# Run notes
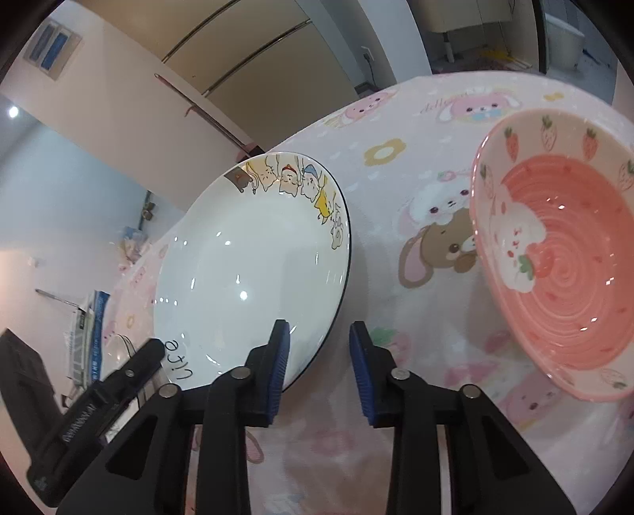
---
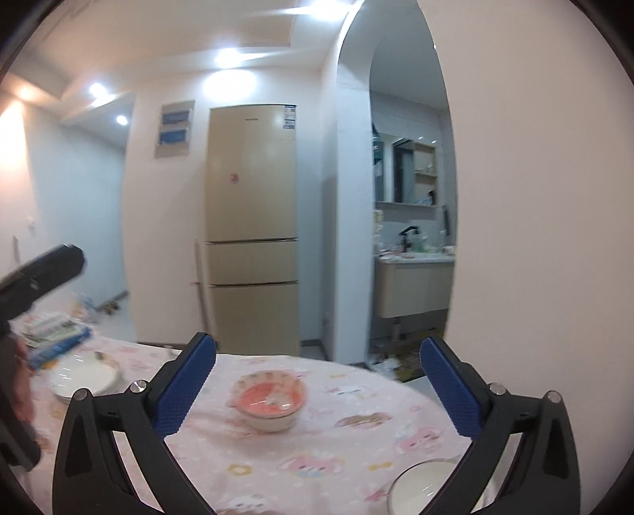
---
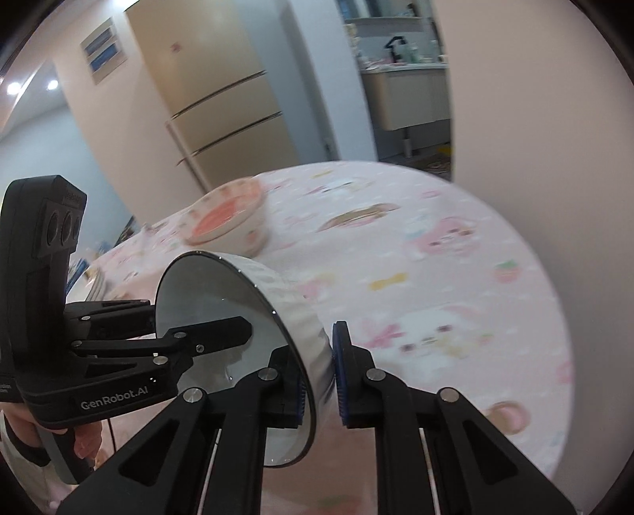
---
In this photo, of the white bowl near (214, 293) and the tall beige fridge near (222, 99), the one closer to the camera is the white bowl.
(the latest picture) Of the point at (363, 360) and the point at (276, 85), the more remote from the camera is the point at (276, 85).
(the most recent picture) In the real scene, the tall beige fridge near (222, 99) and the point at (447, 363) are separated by 50.5 inches, point to point.
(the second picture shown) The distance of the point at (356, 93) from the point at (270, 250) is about 46.3 inches.
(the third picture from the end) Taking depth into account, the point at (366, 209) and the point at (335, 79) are 38.7 inches apart.
